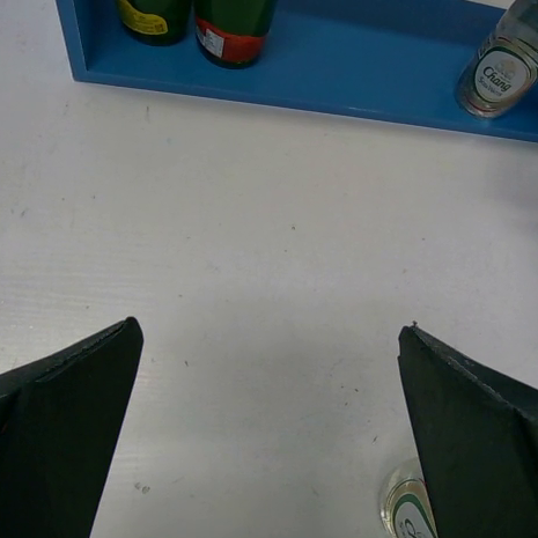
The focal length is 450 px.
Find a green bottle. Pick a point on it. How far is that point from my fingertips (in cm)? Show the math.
Where the fingertips would meet: at (268, 334), depth ~ 14.9 cm
Green bottle: at (155, 22), depth ~ 37.5 cm
Ahead = object depth - fingertip depth = 37.5 - 14.9 = 22.6 cm
Right of the fingertips ~ -10.3 cm
Down from the fingertips ~ -23.4 cm
Straight-line distance = sqrt(ahead**2 + right**2 + down**2) = sqrt(22.6**2 + (-10.3)**2 + (-23.4)**2) = 34.1 cm
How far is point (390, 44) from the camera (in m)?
0.487
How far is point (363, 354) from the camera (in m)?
0.357
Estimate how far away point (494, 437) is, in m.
0.081
